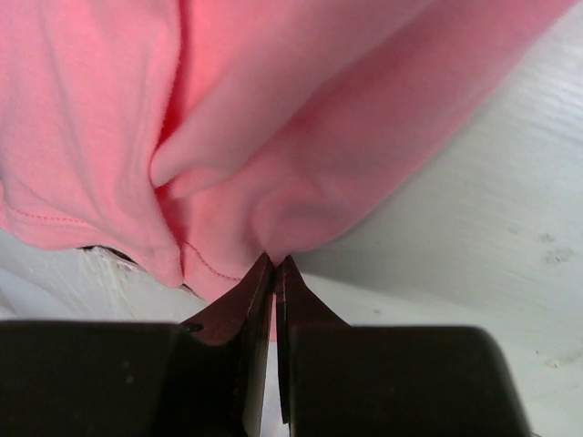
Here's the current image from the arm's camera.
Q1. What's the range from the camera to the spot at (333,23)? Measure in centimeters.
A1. It's roughly 7.8 cm from the lens.

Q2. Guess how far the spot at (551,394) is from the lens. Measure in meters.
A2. It's 0.143 m away.

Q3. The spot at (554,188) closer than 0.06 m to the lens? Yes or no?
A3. No.

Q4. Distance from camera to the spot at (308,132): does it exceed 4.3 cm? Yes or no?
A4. Yes.

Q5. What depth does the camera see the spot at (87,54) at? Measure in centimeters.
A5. The depth is 10.5 cm.

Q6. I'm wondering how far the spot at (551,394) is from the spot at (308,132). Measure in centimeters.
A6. ~14.4 cm

